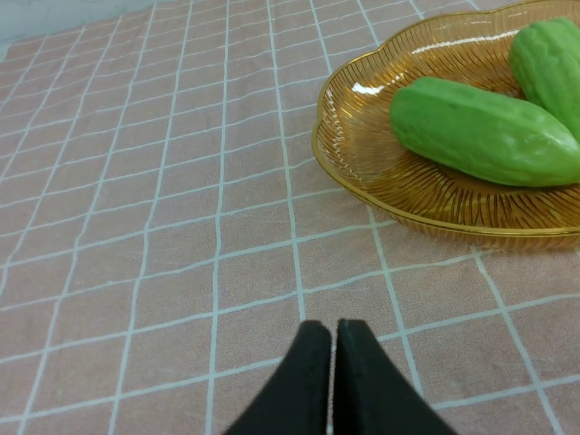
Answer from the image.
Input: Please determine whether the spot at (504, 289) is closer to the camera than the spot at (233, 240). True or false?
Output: true
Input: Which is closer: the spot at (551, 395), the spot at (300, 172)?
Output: spot at (551, 395)
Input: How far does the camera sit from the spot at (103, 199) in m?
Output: 0.405
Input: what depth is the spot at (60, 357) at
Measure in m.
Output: 0.299
